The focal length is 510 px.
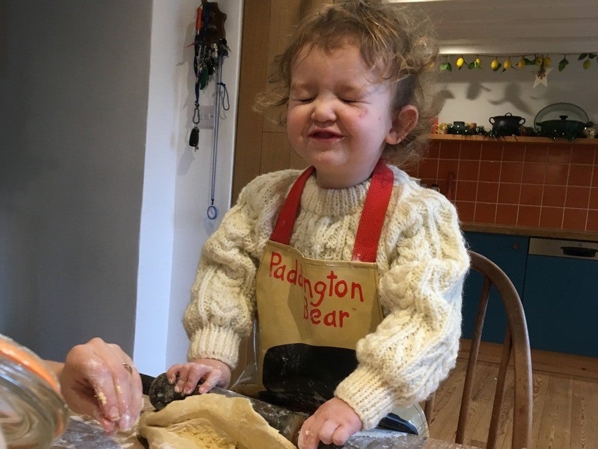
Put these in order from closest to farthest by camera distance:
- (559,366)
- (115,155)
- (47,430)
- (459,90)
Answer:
(47,430)
(115,155)
(559,366)
(459,90)

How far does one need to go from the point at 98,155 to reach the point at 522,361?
150 centimetres

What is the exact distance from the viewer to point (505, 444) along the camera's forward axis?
208 centimetres

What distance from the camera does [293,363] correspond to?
726 mm

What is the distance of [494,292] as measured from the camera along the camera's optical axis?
305cm

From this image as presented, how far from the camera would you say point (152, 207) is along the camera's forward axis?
5.78ft

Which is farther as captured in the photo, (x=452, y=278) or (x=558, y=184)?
(x=558, y=184)

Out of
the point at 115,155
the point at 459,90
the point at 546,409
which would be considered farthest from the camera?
the point at 459,90

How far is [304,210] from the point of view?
2.51 feet

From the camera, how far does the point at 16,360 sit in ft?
0.75

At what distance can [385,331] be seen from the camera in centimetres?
58

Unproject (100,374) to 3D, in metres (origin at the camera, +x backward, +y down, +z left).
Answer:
(-0.40, 0.12, 0.16)

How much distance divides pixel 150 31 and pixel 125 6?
0.45 feet

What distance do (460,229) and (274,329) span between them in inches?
11.8

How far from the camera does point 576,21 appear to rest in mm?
2873

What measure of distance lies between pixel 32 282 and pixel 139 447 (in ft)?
5.34

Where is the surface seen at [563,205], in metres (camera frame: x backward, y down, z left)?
(-3.49, -0.13, -1.82)

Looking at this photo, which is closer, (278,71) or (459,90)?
(278,71)

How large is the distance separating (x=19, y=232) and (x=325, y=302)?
1.66 meters

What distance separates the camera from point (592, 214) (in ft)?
11.3

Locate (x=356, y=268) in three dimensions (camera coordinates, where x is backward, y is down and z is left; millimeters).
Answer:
(-671, 58, -76)

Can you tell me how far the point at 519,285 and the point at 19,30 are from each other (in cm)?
285

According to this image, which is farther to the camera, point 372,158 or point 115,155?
point 115,155
